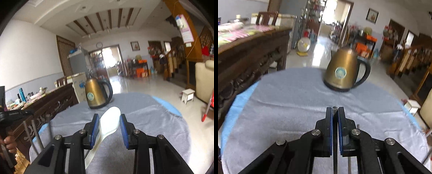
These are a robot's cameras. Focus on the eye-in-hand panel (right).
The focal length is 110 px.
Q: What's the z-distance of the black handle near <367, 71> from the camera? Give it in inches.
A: Its depth is about 20.8 in.
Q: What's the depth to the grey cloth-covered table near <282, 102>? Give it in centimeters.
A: Roughly 40.0 cm.
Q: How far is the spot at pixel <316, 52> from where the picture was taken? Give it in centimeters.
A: The camera is 302.6 cm from the spot at pixel <316, 52>.
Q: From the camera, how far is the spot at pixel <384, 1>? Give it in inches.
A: Approximately 127.5 in.
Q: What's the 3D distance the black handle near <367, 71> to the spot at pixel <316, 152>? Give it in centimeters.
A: Estimated: 52.6 cm.
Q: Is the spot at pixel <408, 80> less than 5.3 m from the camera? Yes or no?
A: yes
